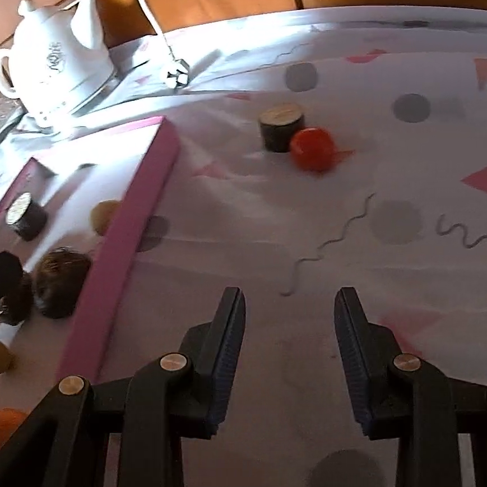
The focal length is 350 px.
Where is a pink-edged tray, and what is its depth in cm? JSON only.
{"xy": [123, 163], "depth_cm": 27.5}
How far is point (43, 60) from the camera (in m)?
0.337
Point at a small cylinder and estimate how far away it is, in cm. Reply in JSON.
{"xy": [27, 216], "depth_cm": 22.9}
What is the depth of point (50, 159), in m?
0.293
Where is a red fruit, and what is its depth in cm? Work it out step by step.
Pixel: (313, 151)
Edge pixels: (289, 150), (335, 150)
Apparent span = 335 - 289 = 46 px
Physical span: about 3.0 cm
Depth = focal length * physical span / apparent span = 350 * 3.0 / 46 = 22.8 cm
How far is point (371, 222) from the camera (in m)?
0.191
